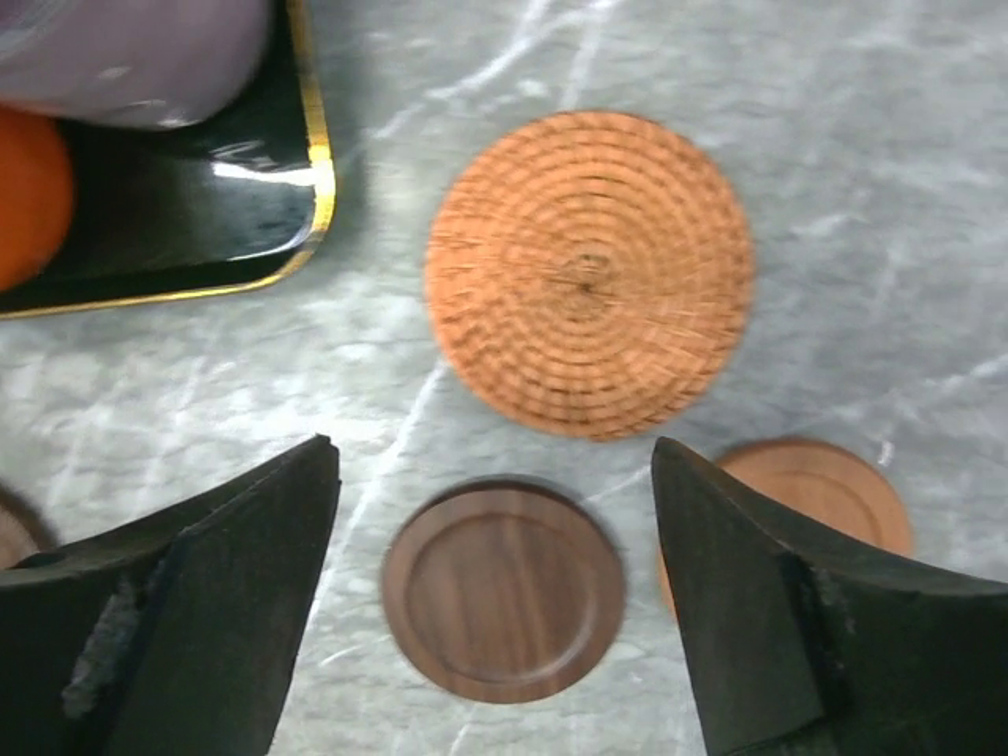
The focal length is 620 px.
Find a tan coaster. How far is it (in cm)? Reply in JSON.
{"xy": [804, 496], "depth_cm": 21.7}
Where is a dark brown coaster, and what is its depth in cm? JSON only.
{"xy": [503, 589], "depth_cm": 22.7}
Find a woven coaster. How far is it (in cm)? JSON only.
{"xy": [589, 271], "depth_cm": 20.3}
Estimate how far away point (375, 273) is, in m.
0.210
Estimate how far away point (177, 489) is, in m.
0.227
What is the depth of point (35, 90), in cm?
13.2
